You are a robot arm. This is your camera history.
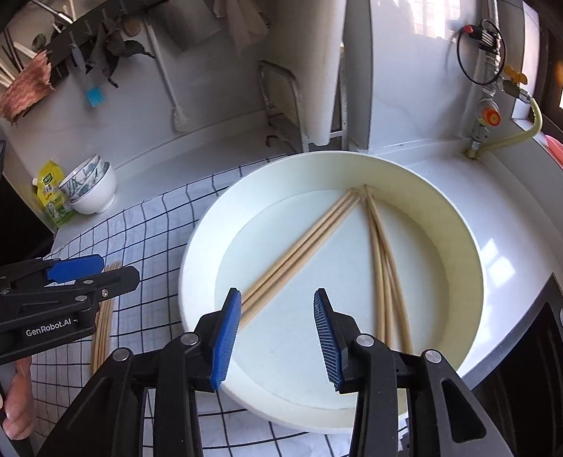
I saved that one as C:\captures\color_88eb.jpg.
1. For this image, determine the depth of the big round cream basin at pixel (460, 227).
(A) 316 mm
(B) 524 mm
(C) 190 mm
(C) 190 mm
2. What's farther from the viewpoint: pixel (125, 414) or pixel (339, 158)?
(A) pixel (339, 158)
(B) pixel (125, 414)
(A) pixel (339, 158)
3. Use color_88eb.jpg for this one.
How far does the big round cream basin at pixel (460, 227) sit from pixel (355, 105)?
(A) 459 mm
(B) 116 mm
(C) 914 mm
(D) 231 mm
(D) 231 mm
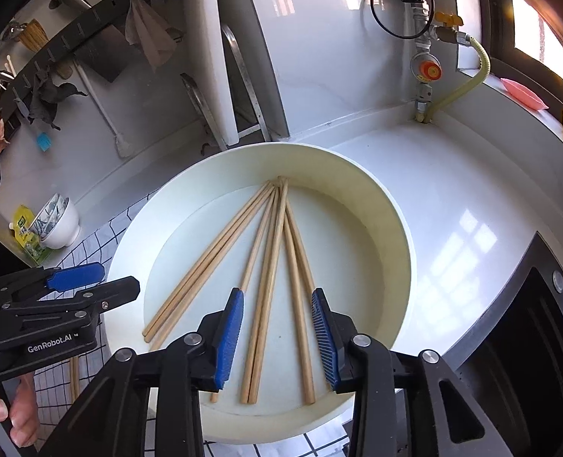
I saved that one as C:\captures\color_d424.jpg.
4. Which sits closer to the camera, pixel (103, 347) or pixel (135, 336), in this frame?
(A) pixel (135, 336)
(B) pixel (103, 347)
(A) pixel (135, 336)
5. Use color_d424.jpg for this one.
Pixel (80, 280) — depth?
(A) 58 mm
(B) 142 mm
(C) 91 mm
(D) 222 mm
(B) 142 mm
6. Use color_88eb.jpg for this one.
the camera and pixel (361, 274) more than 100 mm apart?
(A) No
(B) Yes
(B) Yes
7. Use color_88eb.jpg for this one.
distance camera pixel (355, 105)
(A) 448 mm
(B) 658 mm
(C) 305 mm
(C) 305 mm
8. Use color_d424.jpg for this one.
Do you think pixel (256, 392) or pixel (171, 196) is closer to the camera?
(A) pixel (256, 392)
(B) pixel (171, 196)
(A) pixel (256, 392)
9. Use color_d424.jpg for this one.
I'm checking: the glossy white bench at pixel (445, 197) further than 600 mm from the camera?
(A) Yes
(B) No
(B) No
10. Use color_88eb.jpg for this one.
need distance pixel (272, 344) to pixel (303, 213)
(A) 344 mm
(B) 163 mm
(B) 163 mm
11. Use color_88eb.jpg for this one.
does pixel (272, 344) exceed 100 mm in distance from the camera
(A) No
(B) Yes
(B) Yes
